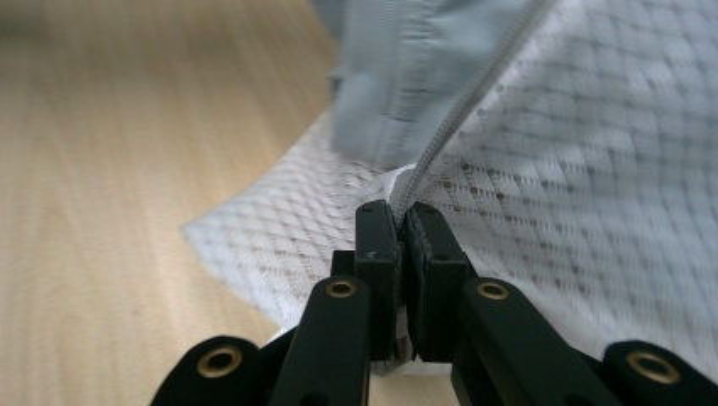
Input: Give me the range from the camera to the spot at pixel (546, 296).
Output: 12.7 centimetres
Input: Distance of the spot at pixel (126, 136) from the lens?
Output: 17.9 centimetres
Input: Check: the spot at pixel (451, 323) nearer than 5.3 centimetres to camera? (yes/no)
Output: No
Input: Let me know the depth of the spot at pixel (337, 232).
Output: 14.1 centimetres
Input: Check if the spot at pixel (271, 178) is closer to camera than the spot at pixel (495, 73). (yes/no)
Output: No
